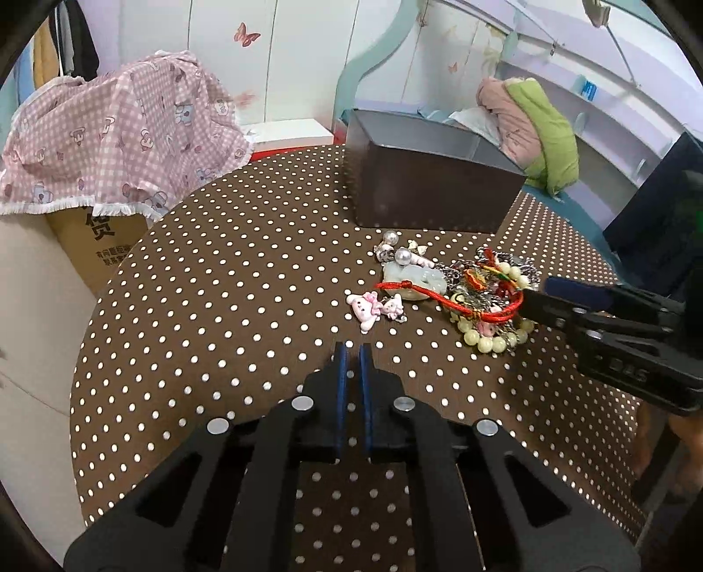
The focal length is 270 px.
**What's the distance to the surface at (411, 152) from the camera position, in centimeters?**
roughly 15.8 cm

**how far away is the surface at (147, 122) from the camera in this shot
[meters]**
roughly 0.432 m

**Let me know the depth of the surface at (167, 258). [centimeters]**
roughly 15.8 cm

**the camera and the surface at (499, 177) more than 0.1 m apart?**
yes

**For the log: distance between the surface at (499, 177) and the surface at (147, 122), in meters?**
roughly 0.744 m

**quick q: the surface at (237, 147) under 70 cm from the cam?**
no

